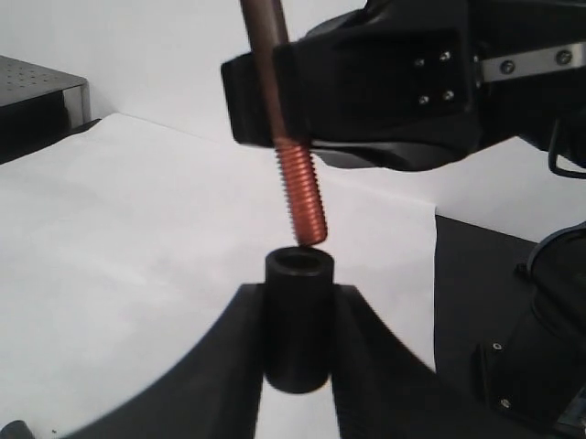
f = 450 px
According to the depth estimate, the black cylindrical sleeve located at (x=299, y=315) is 106 millimetres from the camera.
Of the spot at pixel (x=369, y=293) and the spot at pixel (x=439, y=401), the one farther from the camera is the spot at pixel (x=369, y=293).
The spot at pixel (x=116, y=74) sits 719 millimetres from the camera.
